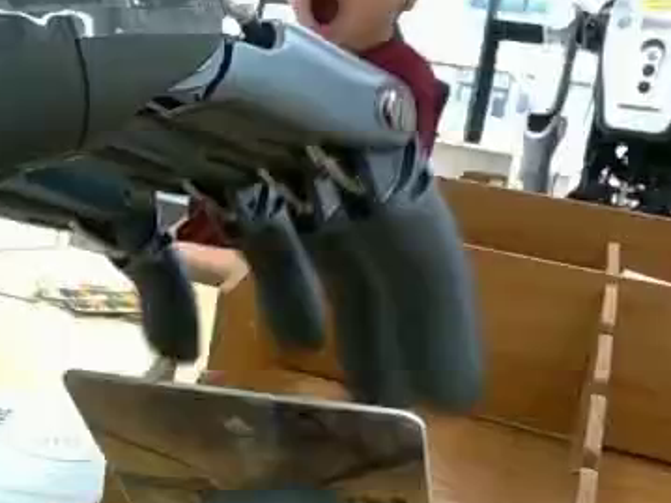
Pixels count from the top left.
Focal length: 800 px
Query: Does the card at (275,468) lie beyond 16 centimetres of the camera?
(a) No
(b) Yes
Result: (a) No
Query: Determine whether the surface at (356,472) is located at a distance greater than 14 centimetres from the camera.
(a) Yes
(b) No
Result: (b) No
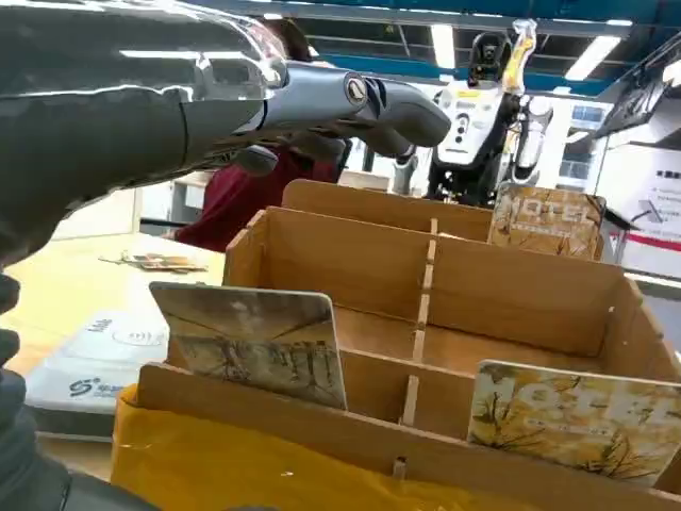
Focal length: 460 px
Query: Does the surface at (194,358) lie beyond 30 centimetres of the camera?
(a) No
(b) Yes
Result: (a) No
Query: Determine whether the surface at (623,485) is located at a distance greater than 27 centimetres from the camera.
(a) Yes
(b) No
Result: (b) No
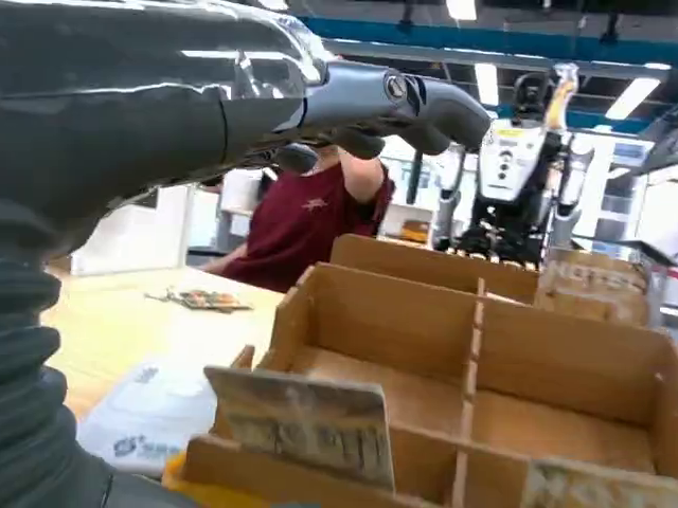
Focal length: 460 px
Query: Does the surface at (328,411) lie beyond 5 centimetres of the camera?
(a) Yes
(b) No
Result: (a) Yes
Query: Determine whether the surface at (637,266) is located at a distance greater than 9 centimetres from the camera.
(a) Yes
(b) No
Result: (a) Yes
